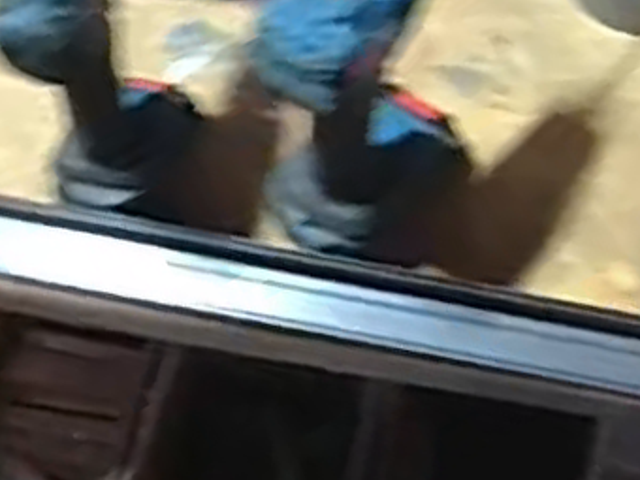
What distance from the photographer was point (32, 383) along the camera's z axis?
56.16 inches

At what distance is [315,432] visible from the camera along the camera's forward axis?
4.463 ft

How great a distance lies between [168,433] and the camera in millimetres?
1305

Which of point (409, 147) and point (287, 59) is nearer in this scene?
point (287, 59)

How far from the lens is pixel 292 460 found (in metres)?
1.349

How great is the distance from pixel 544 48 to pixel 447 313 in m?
0.198

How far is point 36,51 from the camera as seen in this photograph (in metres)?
0.616

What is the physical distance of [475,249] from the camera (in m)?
0.763

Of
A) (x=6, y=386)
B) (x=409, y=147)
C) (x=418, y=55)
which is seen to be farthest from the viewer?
(x=6, y=386)

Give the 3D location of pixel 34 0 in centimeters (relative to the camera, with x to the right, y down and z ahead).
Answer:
(-13.1, -11.0, 60.5)

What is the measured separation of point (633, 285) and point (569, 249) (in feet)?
0.147

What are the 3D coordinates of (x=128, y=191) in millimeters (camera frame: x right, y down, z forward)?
(-110, -28, 750)

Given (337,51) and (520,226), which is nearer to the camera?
(337,51)

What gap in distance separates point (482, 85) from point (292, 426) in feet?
2.040

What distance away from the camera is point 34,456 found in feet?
4.459

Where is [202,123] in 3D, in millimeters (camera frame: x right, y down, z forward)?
(-72, -72, 801)

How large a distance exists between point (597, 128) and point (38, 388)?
816mm

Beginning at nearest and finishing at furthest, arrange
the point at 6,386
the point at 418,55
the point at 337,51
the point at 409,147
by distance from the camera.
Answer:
1. the point at 337,51
2. the point at 409,147
3. the point at 418,55
4. the point at 6,386

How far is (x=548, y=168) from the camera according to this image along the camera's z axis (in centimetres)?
78.1

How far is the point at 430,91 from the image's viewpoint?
0.820 metres

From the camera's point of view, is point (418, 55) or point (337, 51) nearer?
point (337, 51)

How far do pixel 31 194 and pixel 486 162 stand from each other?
27.8cm

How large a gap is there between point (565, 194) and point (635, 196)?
1.83 inches
